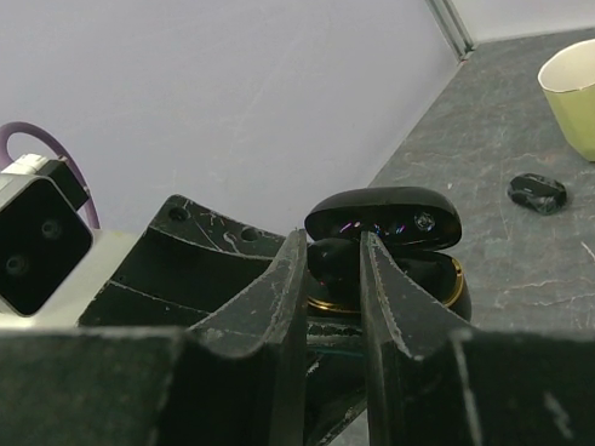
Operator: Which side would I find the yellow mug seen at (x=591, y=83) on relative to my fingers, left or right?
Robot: Right.
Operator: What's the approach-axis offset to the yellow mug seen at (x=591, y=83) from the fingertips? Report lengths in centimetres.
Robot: 26.5 centimetres.
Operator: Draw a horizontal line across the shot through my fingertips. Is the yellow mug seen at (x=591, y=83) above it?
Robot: Yes.
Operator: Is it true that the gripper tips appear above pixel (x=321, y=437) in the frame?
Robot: Yes.
